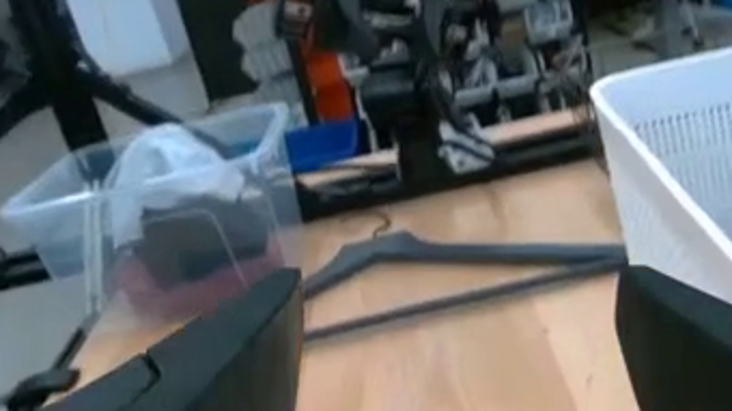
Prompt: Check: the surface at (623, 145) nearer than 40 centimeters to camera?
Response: Yes

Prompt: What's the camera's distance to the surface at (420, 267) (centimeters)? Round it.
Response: 66 centimeters

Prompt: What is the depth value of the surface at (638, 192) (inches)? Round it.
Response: 11 inches

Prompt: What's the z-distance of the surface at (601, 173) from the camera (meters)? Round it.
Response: 0.75 meters

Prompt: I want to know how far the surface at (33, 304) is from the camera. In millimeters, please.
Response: 3093 millimeters

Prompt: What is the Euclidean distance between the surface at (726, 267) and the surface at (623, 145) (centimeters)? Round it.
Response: 11 centimeters

